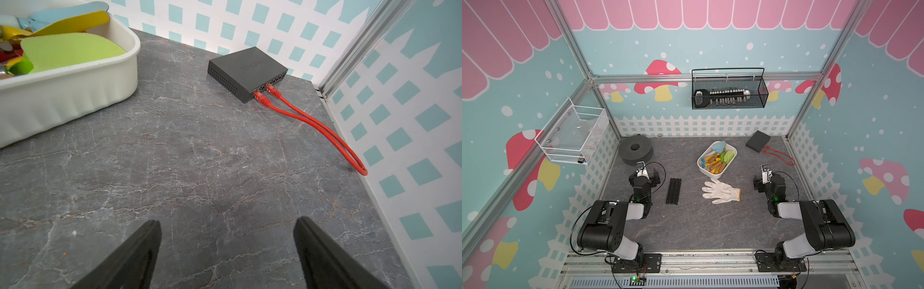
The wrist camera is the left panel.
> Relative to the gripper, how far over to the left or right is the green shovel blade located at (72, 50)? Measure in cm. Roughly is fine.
Left 18 centimeters.
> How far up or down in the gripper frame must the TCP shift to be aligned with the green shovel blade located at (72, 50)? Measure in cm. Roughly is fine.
Up 9 centimeters.
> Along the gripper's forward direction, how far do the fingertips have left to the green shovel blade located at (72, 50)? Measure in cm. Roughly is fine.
Around 14 centimeters.
